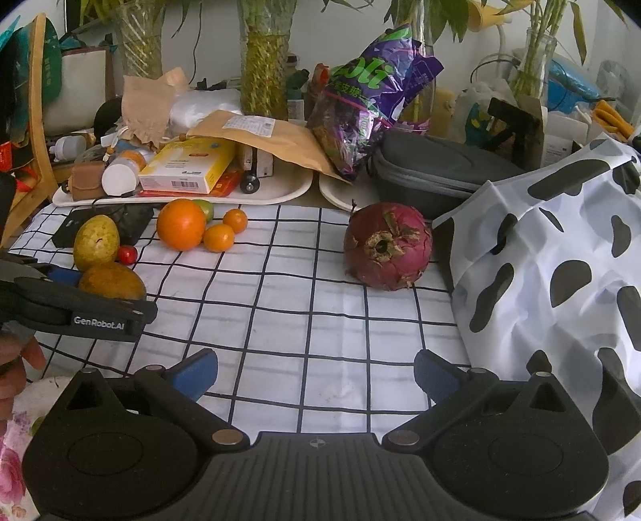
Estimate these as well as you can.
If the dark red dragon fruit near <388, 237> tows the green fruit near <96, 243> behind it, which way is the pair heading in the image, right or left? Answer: right
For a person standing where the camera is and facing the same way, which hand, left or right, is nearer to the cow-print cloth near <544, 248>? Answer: right
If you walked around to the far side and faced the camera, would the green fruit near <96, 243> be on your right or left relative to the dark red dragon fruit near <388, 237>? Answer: right
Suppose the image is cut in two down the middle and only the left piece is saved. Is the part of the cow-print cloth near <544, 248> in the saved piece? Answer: no
